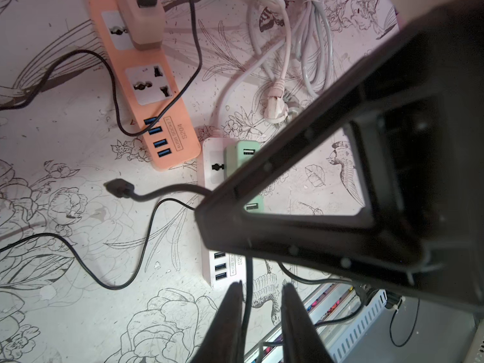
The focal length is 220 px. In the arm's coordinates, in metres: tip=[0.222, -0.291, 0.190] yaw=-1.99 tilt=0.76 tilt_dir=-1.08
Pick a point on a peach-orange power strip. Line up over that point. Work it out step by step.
Peach-orange power strip: pixel (170, 159)
Going straight down, the gripper lands at: (263, 294)
Offset right in the picture ≈ -0.022 m
Offset up in the picture ≈ 0.076 m
Picture right, in the arm's axes = (cos(yaw), sin(yaw)) = (cos(-1.99), sin(-1.99)) = (-0.407, -0.913)
Picture up, in the arm's axes = (-sin(yaw), cos(yaw)) = (0.913, -0.407)
Move = offset right × picture right + offset up × picture up = -0.022 × (-0.407, -0.913) + 0.076 × (0.913, -0.407) = (0.078, -0.011) m
Goal = tip + move = (0.222, -0.291) + (0.078, -0.011) = (0.300, -0.302) m
Distance to move = √(0.078² + (-0.011)²) = 0.079 m
Lined up to begin with (within 0.02 m)? 0.079 ≥ 0.02, so no
